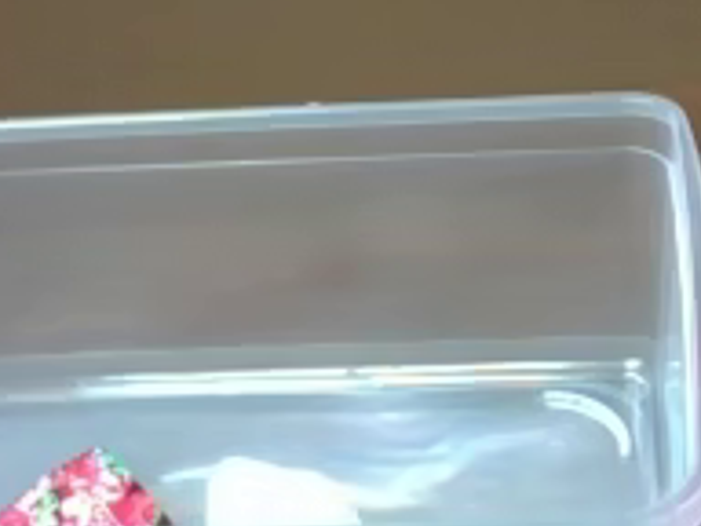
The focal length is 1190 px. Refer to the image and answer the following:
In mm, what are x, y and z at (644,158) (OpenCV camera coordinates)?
(86, -30, 338)

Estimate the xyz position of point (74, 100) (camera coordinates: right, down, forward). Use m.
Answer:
(-0.140, -0.086, 0.661)

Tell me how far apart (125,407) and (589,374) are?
0.159 meters

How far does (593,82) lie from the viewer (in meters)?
0.607

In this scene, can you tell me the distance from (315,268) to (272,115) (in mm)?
56

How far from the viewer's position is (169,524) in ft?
1.145

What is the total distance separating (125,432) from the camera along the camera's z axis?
1.364ft

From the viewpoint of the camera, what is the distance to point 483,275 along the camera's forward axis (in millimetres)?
387

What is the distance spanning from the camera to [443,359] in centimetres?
40.6

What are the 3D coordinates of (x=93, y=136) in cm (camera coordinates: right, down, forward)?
(-7.7, -3.9, 39.1)

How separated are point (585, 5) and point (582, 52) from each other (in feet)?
0.084

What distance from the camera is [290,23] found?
0.618 meters

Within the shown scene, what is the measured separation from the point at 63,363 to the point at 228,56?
9.37 inches

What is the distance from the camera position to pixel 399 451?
0.380 meters

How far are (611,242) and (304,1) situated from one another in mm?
294

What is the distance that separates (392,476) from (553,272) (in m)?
0.081

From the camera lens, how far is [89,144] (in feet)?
1.286

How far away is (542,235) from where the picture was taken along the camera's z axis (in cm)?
37.1
